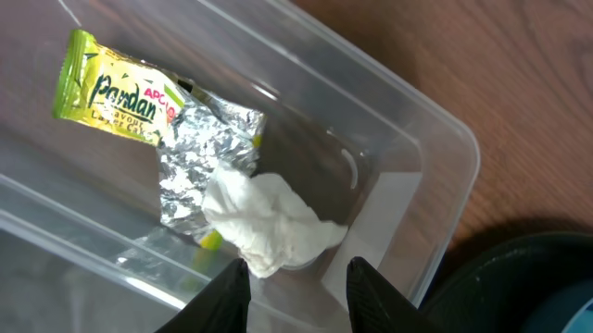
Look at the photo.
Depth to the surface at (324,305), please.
approx. 223 mm

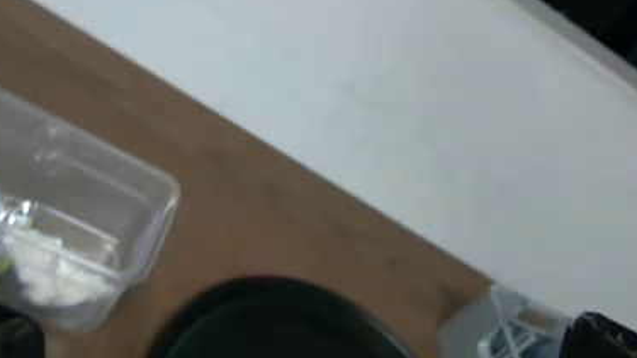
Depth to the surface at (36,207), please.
approx. 524 mm

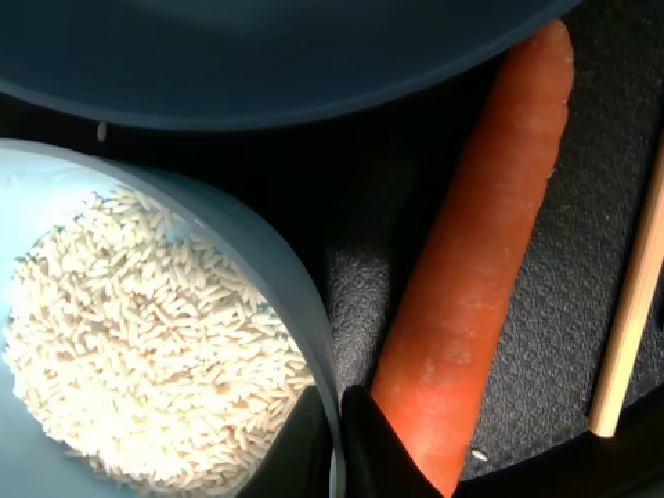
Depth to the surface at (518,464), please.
approx. 141 mm

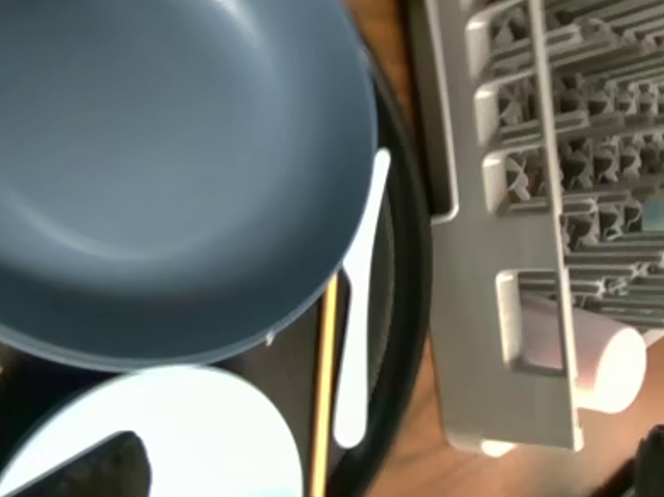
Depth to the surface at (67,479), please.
approx. 76 mm

